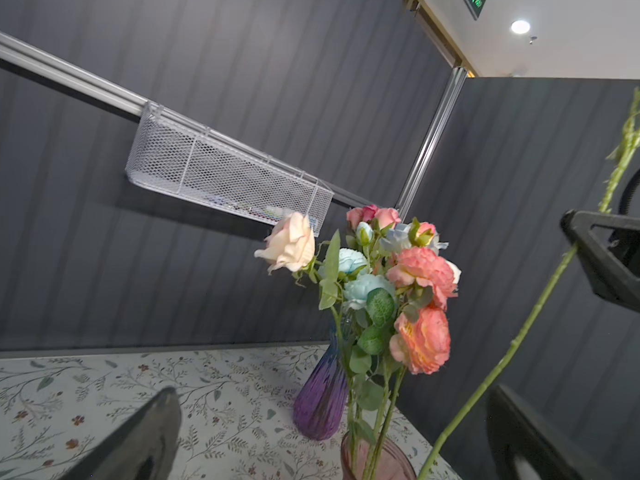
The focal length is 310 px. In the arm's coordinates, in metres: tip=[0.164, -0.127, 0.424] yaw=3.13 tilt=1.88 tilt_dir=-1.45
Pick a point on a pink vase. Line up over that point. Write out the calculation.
Pink vase: at (395, 474)
Going straight down, the gripper lands: below the picture
Gap right in the picture ≈ 0.174 m
Gap up in the picture ≈ 0.246 m
Picture right, in the arm's axes = (cos(yaw), sin(yaw)) = (cos(3.13), sin(3.13)) = (-1.000, 0.012)
Picture up, in the arm's axes = (-sin(yaw), cos(yaw)) = (-0.012, -1.000)
Move = gap right × picture right + gap up × picture up = 0.174 × (-1.000, 0.012) + 0.246 × (-0.012, -1.000) = (-0.177, -0.244) m
Target = tip + move = (0.164, -0.127) + (-0.177, -0.244) = (-0.013, -0.371) m
Distance to move = √((-0.177)² + (-0.244)²) = 0.301 m
Lined up to begin with (within 0.02 m)? 0.301 ≥ 0.02, so no
